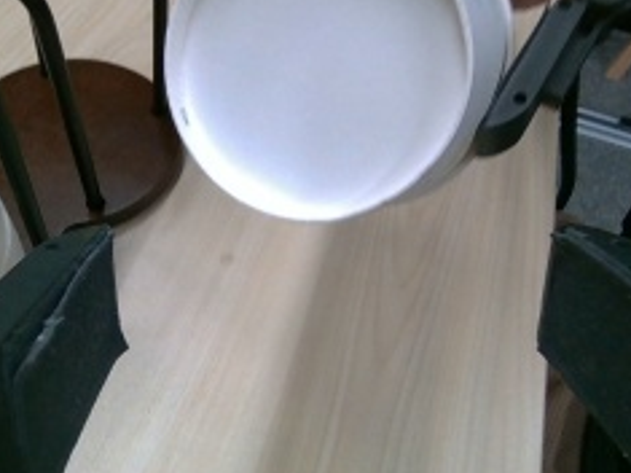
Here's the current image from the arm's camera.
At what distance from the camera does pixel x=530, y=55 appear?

Pixel x=530, y=55 sits about 14.5 centimeters away.

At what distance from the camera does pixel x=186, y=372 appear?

Pixel x=186, y=372 sits about 23.4 centimeters away.

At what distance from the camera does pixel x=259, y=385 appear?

Pixel x=259, y=385 sits about 23.7 centimeters away.

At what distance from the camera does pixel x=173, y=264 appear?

Pixel x=173, y=264 sits about 25.9 centimeters away.

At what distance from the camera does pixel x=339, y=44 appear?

Pixel x=339, y=44 sits about 9.6 centimeters away.

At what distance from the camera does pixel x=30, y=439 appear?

Pixel x=30, y=439 sits about 6.5 centimeters away.

